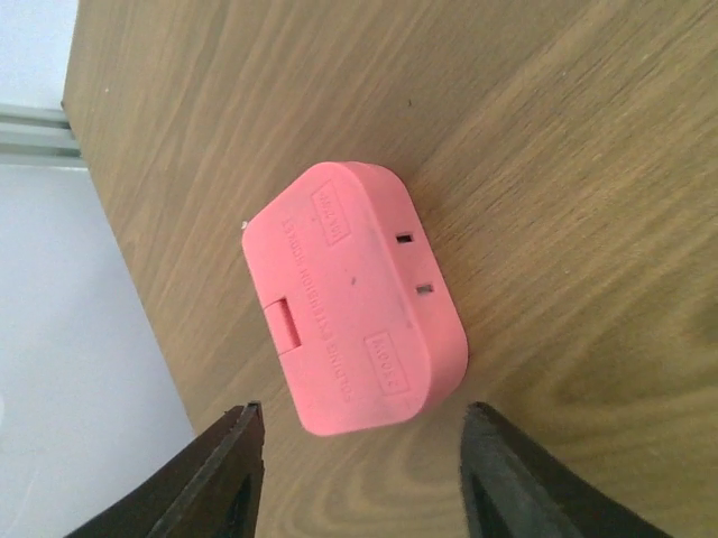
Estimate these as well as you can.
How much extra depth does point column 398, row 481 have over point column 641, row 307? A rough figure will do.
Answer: 0.05 metres
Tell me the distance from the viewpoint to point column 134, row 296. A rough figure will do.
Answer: 0.29 metres
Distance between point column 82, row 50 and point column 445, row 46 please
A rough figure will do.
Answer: 0.25 metres
